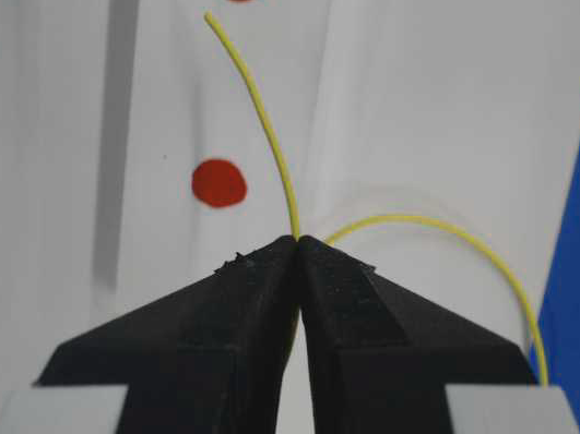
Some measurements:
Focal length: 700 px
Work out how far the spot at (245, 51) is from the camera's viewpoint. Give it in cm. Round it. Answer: 20
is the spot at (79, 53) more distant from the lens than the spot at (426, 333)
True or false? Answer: true
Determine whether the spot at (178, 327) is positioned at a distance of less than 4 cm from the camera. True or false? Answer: false
